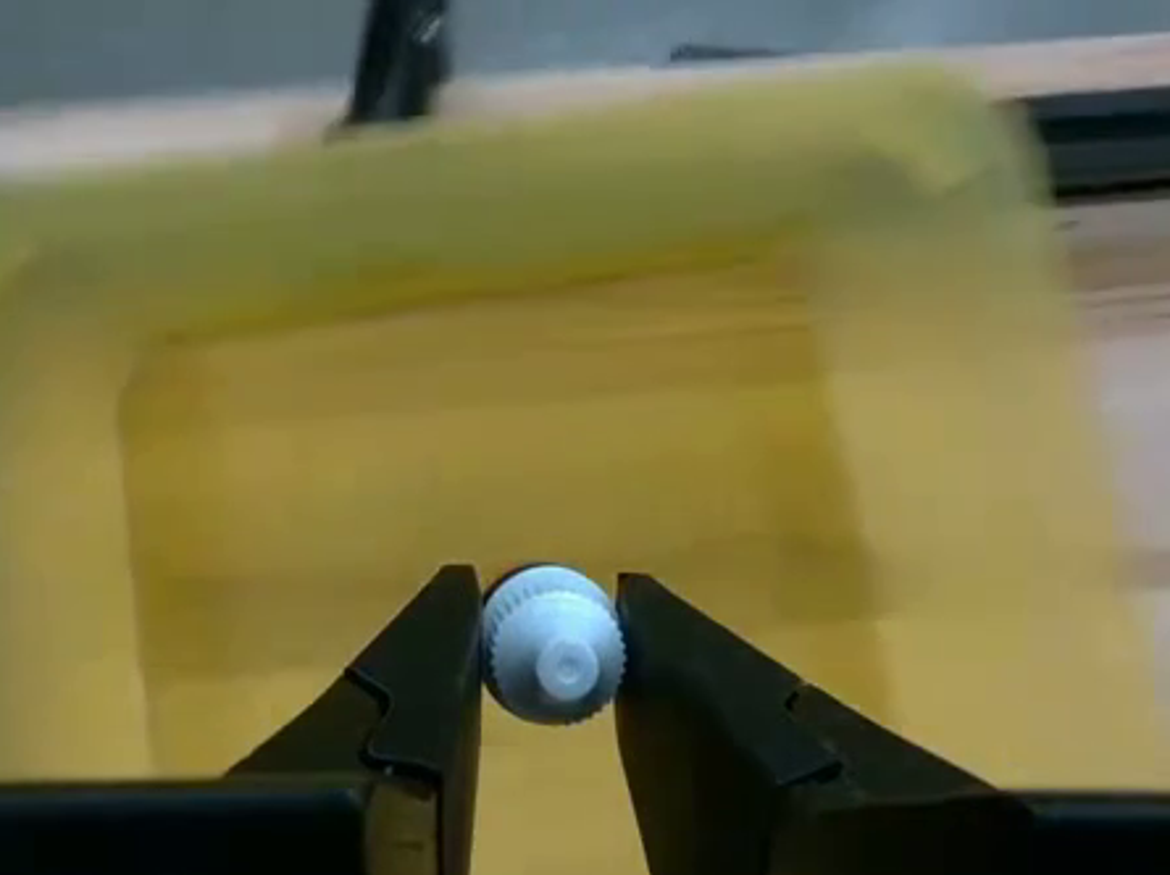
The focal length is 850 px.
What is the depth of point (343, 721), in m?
0.067
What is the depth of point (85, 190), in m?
0.139
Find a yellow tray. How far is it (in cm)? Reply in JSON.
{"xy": [35, 516], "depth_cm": 19.4}
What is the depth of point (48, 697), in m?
0.188
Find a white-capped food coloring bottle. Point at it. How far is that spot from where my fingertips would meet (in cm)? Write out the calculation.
Where the fingertips would meet: pixel (567, 618), depth ≈ 11.0 cm
White-capped food coloring bottle: pixel (550, 645), depth ≈ 9.0 cm
Ahead = object depth − fingertip depth = 9.0 − 11.0 = -2.0 cm
Right of the fingertips ≈ -0.4 cm
Down from the fingertips ≈ -0.1 cm
Straight-line distance = √(ahead² + right² + down²) = √((-2.0)² + (-0.4)² + (-0.1)²) = 2.0 cm
